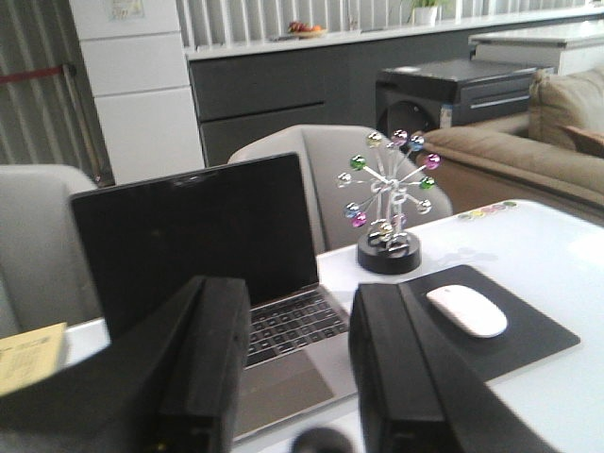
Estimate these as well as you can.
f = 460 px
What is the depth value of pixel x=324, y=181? About 991 millimeters.
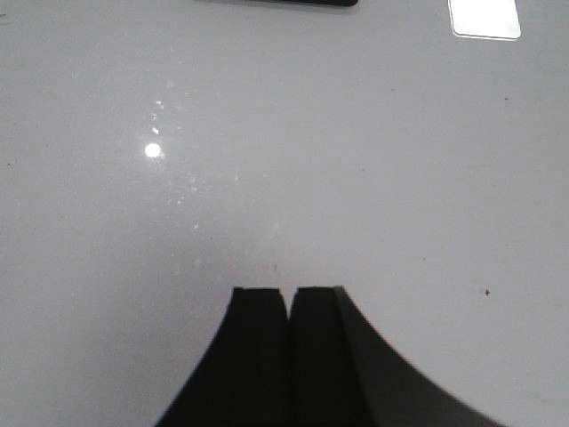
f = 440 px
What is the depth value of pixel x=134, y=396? About 274 millimeters.
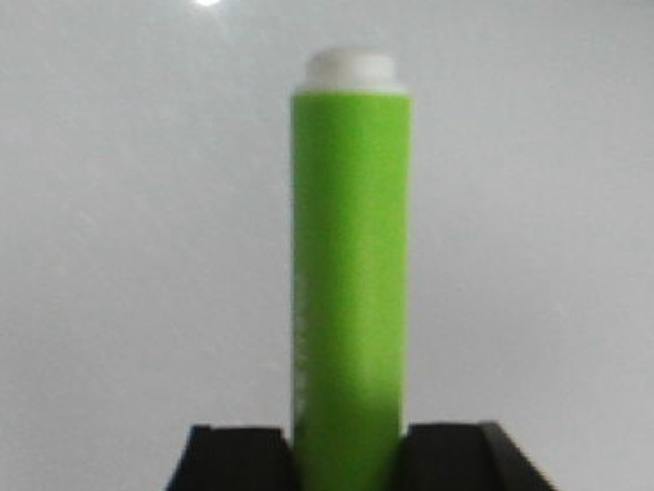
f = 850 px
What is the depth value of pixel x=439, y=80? About 230 millimeters.
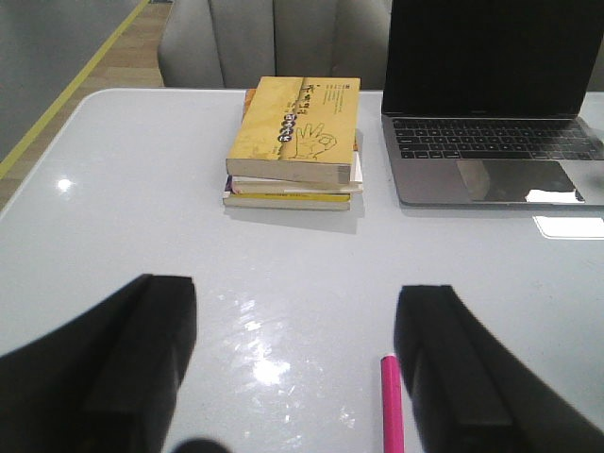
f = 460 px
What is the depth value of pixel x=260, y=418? About 372 millimeters.
